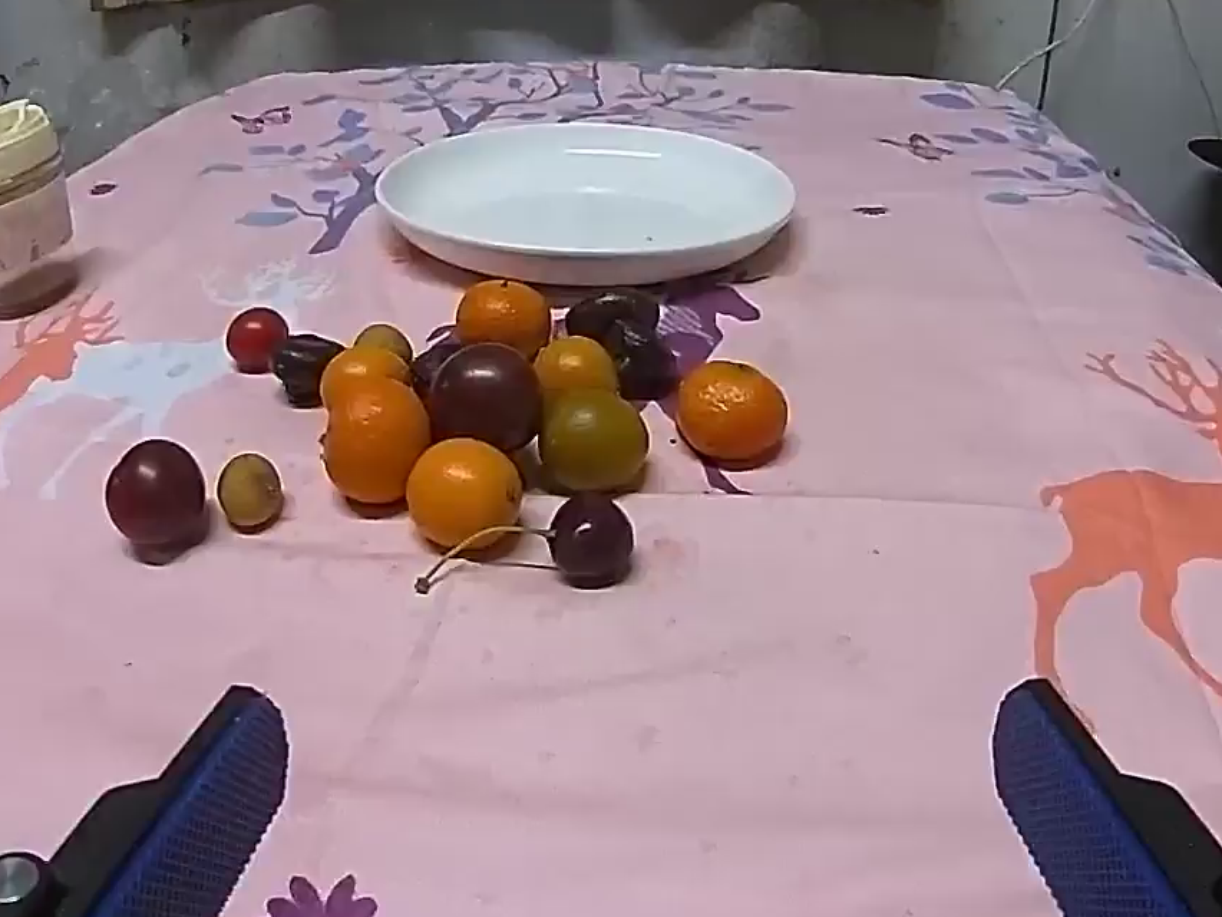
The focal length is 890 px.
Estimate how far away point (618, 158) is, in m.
0.618
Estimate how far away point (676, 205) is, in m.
0.566
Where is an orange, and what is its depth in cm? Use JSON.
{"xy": [729, 408], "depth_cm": 33.4}
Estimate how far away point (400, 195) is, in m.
0.525
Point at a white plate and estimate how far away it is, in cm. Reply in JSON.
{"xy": [585, 201], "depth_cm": 57.4}
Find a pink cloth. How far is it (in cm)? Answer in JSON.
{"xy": [657, 894], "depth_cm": 18.3}
